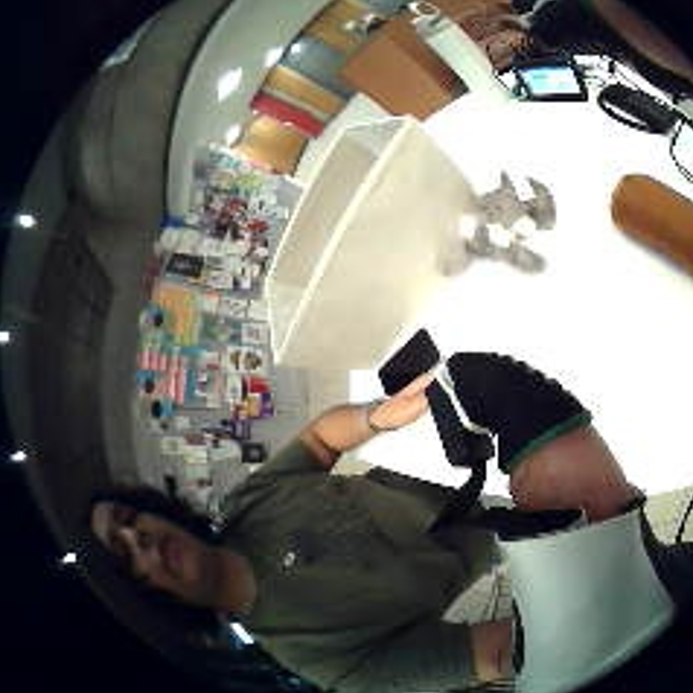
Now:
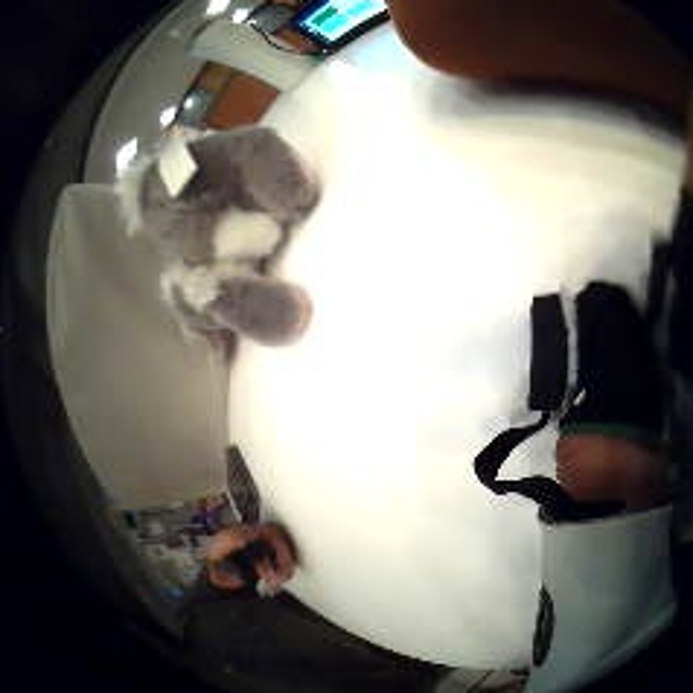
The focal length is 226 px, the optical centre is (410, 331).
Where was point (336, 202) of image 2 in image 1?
[564, 231]
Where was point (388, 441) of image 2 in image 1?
[573, 319]
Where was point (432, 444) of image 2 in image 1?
[589, 321]
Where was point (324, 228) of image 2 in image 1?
[557, 239]
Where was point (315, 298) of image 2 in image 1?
[549, 265]
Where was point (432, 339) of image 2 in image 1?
[596, 291]
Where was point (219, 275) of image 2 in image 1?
[511, 237]
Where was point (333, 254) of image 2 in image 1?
[562, 252]
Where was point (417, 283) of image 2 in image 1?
[595, 274]
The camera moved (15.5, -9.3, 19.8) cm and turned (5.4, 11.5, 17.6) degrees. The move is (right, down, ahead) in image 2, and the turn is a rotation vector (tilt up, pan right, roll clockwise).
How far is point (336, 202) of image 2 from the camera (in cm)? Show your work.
Same point in image 1: (564, 231)
Lens distortion: too large to triangulate
Depth: about 11.6 cm
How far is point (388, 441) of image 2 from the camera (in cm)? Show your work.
Same point in image 1: (573, 319)
Lens distortion: too large to triangulate
Depth: about 9.2 cm
